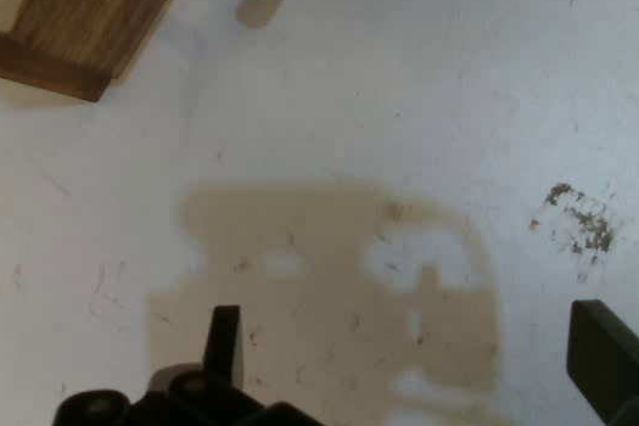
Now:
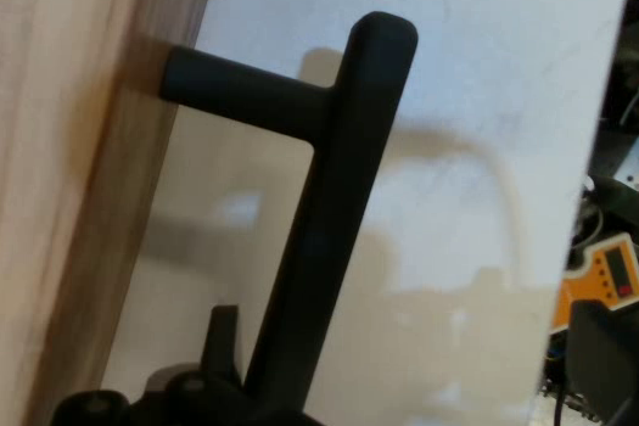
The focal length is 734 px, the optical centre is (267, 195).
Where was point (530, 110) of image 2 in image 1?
out of view
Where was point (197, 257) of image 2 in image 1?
out of view
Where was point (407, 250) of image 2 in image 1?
out of view
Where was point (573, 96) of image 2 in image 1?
out of view
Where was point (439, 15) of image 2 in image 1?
out of view
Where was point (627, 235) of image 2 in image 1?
out of view
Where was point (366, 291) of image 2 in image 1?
out of view
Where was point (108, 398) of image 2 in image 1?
on the gripper
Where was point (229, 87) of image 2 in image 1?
out of view
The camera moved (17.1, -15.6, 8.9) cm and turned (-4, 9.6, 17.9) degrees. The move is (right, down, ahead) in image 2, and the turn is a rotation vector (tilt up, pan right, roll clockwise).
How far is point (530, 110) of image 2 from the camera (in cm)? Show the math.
Same point in image 1: out of view, so can't triangulate
Depth by eye ~ 23.9 cm
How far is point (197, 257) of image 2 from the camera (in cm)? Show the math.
Same point in image 1: out of view, so can't triangulate
Depth by eye ~ 24.5 cm
